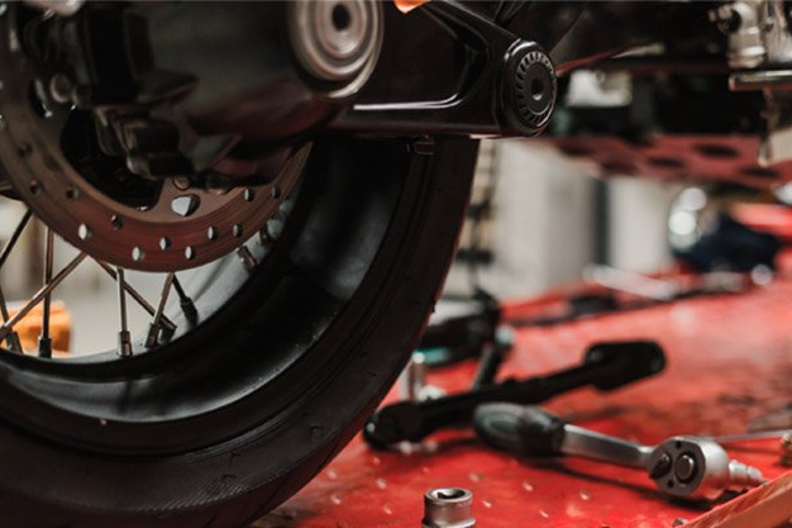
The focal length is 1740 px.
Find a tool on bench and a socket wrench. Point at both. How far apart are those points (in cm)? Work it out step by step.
Tool on bench: at (521, 391), depth ~ 156.0 cm
Socket wrench: at (661, 461), depth ~ 128.6 cm
Offset in the image plane ~ 9.8 cm
Depth offset = 156.0 - 128.6 = 27.4 cm
Total distance = sqrt(offset in the image plane**2 + depth offset**2) = sqrt(9.8**2 + 27.4**2) = 29.1 cm
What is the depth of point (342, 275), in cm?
126.3
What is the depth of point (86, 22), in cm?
104.4
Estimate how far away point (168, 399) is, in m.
1.18
